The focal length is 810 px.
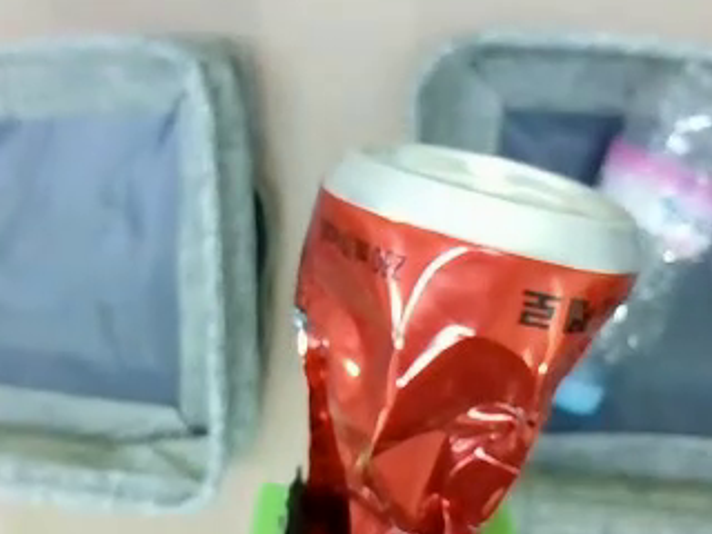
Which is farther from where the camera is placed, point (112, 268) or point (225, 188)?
point (112, 268)

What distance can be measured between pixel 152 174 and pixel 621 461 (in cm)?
28.1

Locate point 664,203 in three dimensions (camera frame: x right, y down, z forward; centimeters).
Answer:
(13.0, -2.8, 32.9)

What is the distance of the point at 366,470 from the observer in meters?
0.114

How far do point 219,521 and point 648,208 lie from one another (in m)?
0.289

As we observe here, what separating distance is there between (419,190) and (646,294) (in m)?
0.275

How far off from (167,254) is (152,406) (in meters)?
0.084

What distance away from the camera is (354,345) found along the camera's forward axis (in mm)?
113

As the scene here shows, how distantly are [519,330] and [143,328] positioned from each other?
0.347 metres

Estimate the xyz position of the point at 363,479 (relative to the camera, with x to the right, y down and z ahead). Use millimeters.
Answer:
(1, 31, 115)

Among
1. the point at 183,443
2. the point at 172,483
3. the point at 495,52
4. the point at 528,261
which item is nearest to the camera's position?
the point at 528,261

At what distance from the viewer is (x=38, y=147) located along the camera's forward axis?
0.410 m

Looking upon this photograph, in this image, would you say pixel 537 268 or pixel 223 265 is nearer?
pixel 537 268

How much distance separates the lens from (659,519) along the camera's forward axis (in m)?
0.356

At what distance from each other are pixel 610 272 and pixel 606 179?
0.247m

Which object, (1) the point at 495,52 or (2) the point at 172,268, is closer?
(1) the point at 495,52

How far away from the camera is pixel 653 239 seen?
334 millimetres

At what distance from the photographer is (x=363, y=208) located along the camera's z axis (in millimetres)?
112

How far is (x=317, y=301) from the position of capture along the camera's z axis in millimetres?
122

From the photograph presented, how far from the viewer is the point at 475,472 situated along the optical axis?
0.362 feet

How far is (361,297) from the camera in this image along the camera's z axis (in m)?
0.111

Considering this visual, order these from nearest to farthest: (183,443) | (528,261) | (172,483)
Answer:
(528,261)
(172,483)
(183,443)

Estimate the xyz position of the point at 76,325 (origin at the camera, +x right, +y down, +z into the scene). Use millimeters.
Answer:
(-152, 31, 428)
